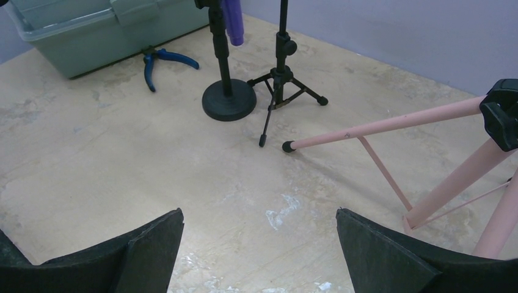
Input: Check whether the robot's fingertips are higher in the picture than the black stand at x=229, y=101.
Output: No.
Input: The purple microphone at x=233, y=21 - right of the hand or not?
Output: no
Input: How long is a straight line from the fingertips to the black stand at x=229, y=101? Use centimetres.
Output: Right now, the black stand at x=229, y=101 is 40.1 centimetres from the gripper tips.
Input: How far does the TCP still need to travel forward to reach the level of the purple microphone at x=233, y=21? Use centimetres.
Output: In the pointing direction, the distance still to close between the jaws and the purple microphone at x=233, y=21 is 32.5 centimetres.
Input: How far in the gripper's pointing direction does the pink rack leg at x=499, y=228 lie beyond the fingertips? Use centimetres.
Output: The pink rack leg at x=499, y=228 lies ahead of the gripper tips, along the gripper axis, by 1.4 centimetres.
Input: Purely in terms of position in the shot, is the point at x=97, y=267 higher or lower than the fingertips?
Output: In the shot, the point at x=97, y=267 appears lower than the fingertips.
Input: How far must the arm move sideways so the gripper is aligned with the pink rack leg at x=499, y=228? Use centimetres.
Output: For the fingers to line up with the pink rack leg at x=499, y=228, the hand should shift 17.0 centimetres right.
